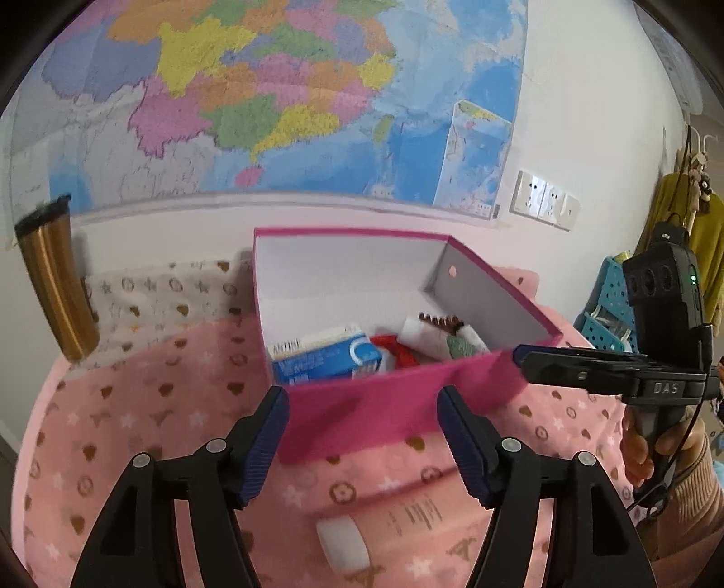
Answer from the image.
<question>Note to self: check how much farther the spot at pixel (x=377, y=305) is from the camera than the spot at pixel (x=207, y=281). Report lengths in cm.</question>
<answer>About 7.1cm.</answer>
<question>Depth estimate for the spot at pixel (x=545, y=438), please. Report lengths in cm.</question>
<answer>About 25.3cm.</answer>
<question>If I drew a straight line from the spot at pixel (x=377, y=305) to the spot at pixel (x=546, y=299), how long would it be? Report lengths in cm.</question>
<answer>It comes to 54.3cm.</answer>
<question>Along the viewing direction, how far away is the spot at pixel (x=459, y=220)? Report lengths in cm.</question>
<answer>Approximately 43.5cm.</answer>
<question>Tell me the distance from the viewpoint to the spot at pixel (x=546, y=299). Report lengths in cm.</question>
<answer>64.9cm.</answer>
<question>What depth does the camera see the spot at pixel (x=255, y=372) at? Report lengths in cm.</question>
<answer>Roughly 27.7cm.</answer>
